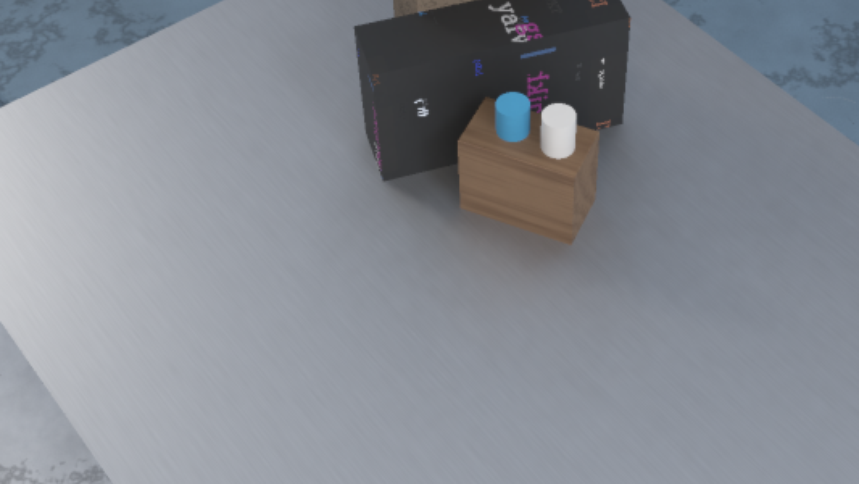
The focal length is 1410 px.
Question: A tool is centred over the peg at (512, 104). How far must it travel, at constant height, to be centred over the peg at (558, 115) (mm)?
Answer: ~25 millimeters.

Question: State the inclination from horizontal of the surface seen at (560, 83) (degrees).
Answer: ~90 degrees.

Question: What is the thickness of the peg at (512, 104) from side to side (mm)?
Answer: ~17 millimeters.

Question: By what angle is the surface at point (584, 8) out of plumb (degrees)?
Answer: ~90 degrees.

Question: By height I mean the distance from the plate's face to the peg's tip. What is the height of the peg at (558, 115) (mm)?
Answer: ~22 millimeters.

